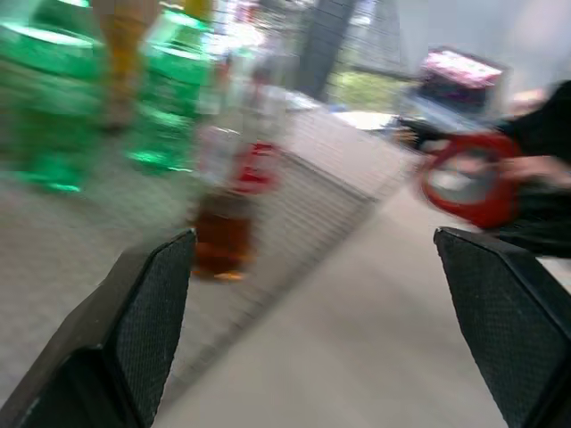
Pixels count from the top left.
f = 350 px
lens-to-pixel (21,20) distance (cm): 20.9
farthest of pixel (322,245) and pixel (43,197): pixel (322,245)
greater camera distance (pixel (484,290), pixel (52,310)): pixel (52,310)
